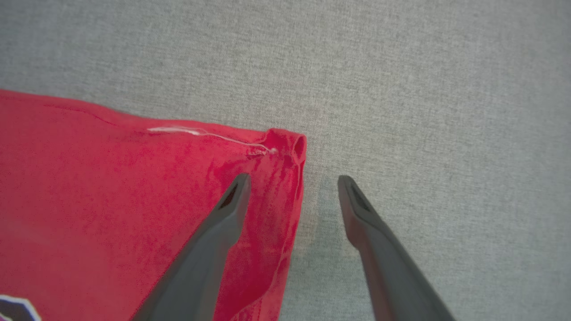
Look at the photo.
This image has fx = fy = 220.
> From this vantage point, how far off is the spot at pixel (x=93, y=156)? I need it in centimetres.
12.0
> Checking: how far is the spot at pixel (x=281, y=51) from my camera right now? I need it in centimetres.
13.1
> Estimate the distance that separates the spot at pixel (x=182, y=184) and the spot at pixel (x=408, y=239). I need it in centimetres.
13.9
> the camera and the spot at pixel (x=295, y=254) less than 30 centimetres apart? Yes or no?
yes
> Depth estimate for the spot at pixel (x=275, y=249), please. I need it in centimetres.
12.5
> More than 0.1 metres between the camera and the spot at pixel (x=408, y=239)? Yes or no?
yes
